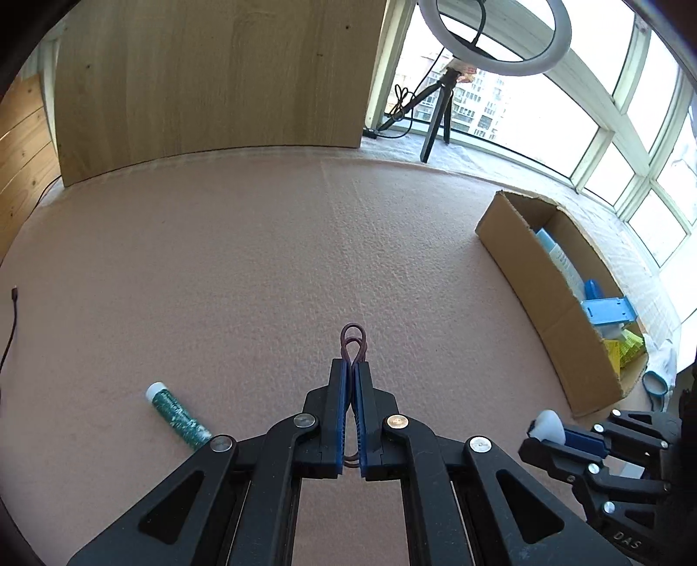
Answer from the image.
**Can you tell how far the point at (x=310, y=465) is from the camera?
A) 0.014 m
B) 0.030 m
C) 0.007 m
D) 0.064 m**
D

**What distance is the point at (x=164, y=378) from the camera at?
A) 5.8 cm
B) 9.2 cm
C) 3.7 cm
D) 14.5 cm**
D

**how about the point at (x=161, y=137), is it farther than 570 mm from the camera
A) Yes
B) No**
B

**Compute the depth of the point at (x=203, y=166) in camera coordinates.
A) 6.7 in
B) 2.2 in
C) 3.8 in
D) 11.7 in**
D

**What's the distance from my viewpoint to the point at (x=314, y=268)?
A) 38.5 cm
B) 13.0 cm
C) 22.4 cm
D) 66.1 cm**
C

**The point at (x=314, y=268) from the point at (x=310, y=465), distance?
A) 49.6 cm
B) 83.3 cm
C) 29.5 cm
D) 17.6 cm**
D

